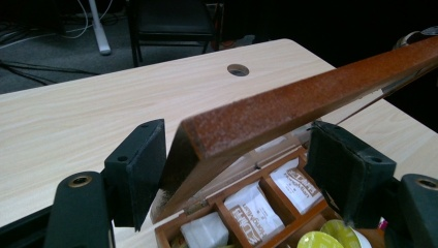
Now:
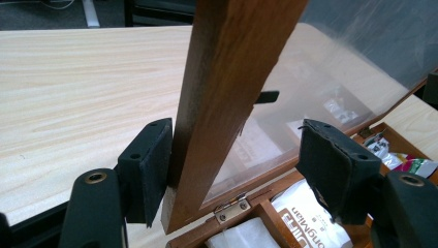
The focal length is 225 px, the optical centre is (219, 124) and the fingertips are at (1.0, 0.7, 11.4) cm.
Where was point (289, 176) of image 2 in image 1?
[239, 183]
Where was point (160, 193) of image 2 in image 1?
[150, 196]
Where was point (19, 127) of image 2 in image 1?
[59, 160]
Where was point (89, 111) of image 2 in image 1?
[105, 143]
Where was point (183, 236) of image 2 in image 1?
[163, 225]
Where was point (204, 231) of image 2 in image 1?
[176, 222]
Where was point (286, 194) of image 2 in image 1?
[237, 195]
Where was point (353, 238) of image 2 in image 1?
[286, 221]
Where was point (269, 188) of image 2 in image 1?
[222, 192]
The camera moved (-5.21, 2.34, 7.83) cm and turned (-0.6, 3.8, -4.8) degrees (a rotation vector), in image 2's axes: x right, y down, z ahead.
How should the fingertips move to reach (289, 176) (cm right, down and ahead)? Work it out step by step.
Same point in image 1: (239, 183)
Lens distortion: small
With the camera's turn undone = (239, 183) rotated by (0.6, -3.8, 4.8) degrees = (219, 181)
Shift in x = 219 - 289 = -70 px
Pixels from centre = 219 - 219 = 0 px
Depth = (focal length * move right - pixels from centre * move ahead) / shift = (225 * (-5.21) - 0 * 7.83) / (-70) = (-1172.25 - 0) / (-70) = -1172.25 / (-70) = 16.7 cm
Right of the camera = (x - centre x) * depth / focal length = (289 - 219) * 16.7 / 225 = 5.2 cm
Down from the camera = (y - centre y) * depth / focal length = (176 - 124) * 16.7 / 225 = 3.9 cm
From the fingertips = (right, down, depth) - fingertips = (5.2, 3.9, 16.7) - (1.0, 0.7, 11.4) = (4.2, 3.2, 5.3) cm
Between the fingers? no
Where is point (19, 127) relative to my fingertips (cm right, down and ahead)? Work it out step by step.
Same point in image 1: (59, 160)
Lens distortion: small
With the camera's turn undone = (59, 160) rotated by (0.6, -3.8, 4.8) degrees = (33, 145)
Shift in y = 145 - 127 = 18 px
Pixels from centre = 145 - 124 = 21 px
Depth = (focal length * move down - pixels from centre * move ahead) / shift = (225 * 2.34 - 21 * 7.83) / 18 = (526.5 - 164.43) / 18 = 362.07 / 18 = 20.1 cm
Right of the camera: about -18.1 cm
Down from the camera: about 0.3 cm
From the fingertips = (right, down, depth) - fingertips = (-18.1, 0.3, 20.1) - (1.0, 0.7, 11.4) = (-19.1, -0.4, 8.7) cm
Between the fingers? no
